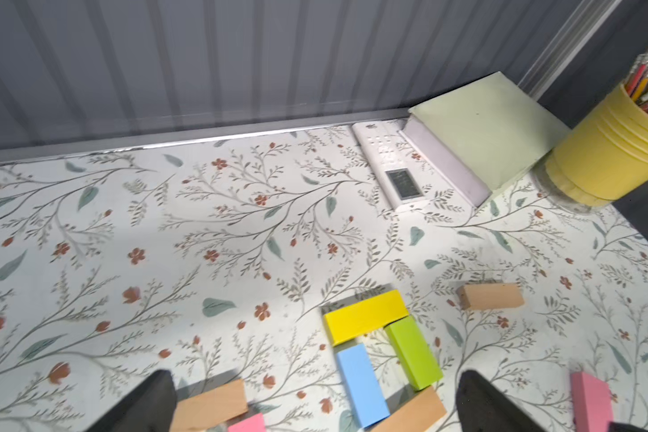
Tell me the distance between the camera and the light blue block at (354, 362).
The camera is 28.5 cm from the light blue block at (354, 362).
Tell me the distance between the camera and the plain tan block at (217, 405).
The camera is 24.7 cm from the plain tan block at (217, 405).
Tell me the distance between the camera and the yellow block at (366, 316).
The camera is 31.2 cm from the yellow block at (366, 316).
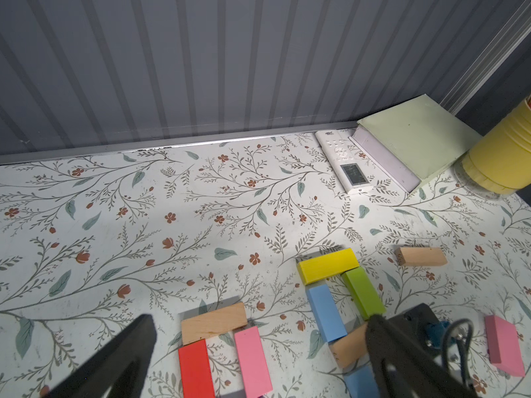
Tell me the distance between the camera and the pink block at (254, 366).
The camera is 24.5 cm from the pink block at (254, 366).
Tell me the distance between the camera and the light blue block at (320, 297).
The camera is 29.6 cm from the light blue block at (320, 297).
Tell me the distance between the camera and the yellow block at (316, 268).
The camera is 31.9 cm from the yellow block at (316, 268).
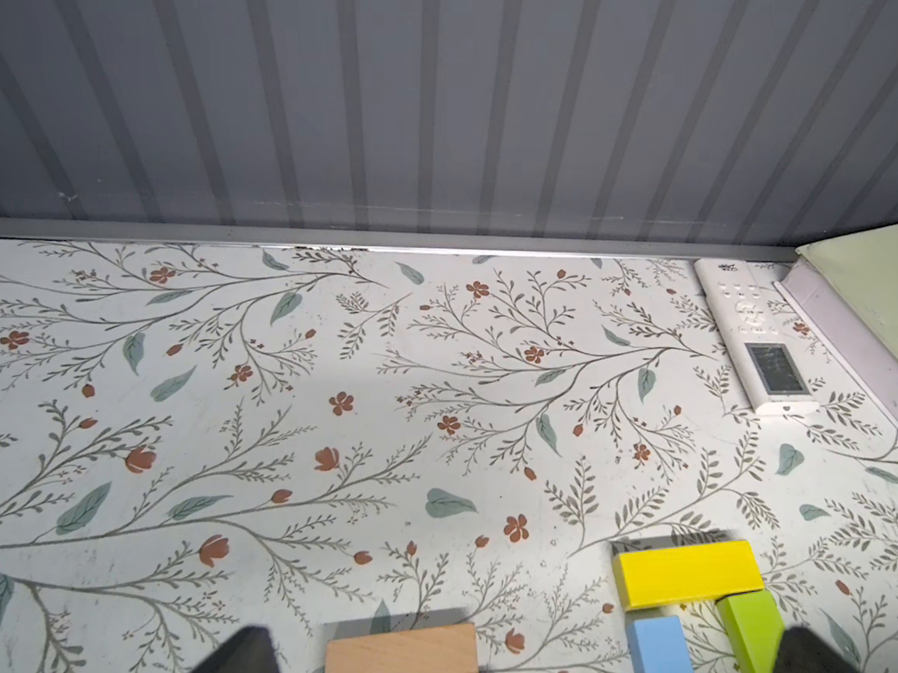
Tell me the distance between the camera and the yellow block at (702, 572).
The camera is 32.1 cm from the yellow block at (702, 572).
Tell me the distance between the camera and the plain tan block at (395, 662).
The camera is 26.4 cm from the plain tan block at (395, 662).
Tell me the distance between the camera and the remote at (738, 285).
The camera is 48.1 cm from the remote.
